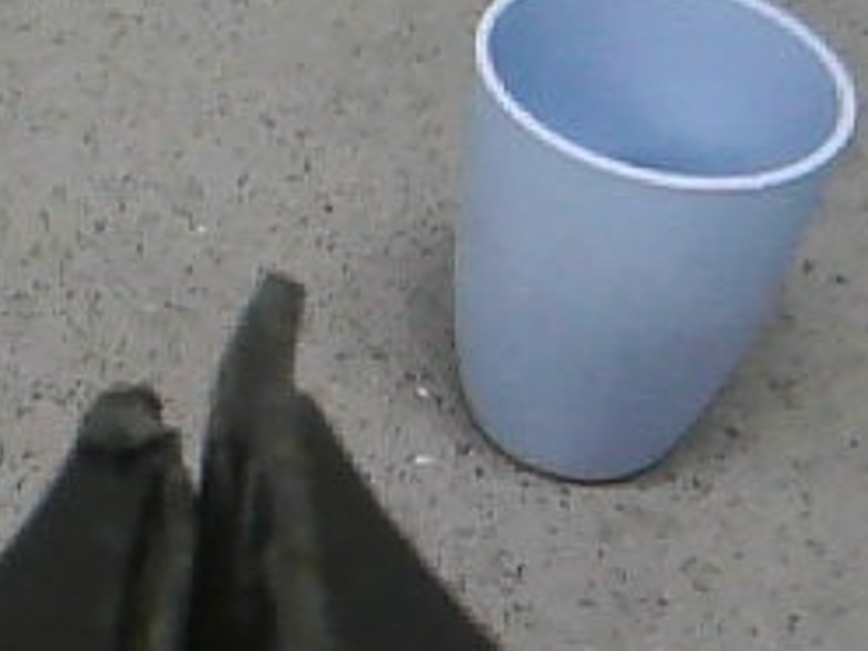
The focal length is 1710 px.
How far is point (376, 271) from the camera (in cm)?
46.3
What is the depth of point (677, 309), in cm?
35.7
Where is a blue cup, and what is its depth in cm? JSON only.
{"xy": [659, 117], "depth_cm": 40.8}
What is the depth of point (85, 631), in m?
0.09
